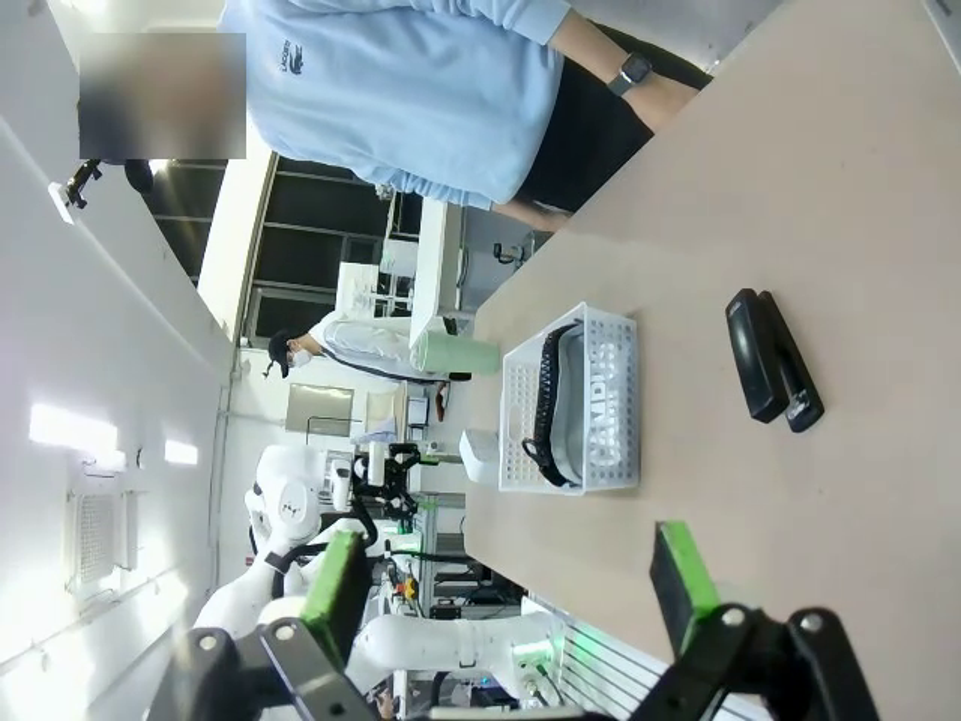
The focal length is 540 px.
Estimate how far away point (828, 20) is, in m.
0.32
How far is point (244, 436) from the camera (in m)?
4.79
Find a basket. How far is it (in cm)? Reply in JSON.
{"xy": [611, 427], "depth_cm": 58.1}
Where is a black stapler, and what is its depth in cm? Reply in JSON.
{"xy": [775, 379], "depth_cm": 34.6}
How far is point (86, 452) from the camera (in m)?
2.19
